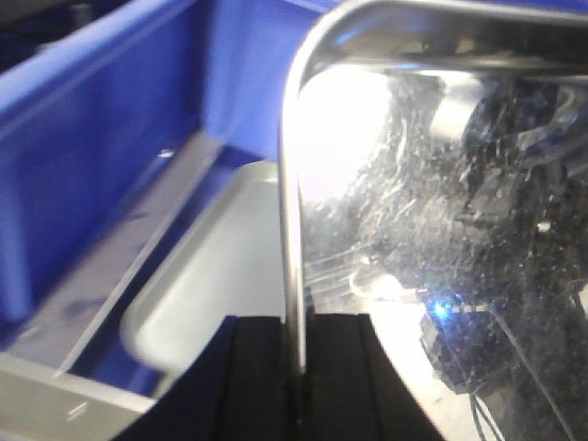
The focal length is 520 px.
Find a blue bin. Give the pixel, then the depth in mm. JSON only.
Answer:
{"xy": [66, 145], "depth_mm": 340}

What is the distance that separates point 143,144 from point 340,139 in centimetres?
35.2

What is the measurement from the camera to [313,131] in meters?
0.168

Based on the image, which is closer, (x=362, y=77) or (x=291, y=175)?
(x=291, y=175)

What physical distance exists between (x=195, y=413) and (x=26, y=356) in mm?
307

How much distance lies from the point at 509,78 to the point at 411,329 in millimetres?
95

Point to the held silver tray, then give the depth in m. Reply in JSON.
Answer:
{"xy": [471, 230], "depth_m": 0.190}

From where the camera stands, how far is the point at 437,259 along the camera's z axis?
0.185m

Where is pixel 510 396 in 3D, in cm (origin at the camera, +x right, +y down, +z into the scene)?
(7.4, 6.0, 18.7)

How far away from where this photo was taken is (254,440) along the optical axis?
77 mm

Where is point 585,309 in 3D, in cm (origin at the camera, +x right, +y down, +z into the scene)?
(10.7, 3.3, 20.0)

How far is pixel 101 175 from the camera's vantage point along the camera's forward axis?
420 millimetres

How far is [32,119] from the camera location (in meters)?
0.283

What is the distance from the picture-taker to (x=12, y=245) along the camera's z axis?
0.319 metres

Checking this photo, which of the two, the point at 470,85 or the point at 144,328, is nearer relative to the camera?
the point at 470,85

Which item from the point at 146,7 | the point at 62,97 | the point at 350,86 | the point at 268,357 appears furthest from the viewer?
the point at 146,7

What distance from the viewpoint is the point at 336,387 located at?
87 millimetres

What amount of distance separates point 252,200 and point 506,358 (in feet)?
0.949

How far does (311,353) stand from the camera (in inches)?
3.78
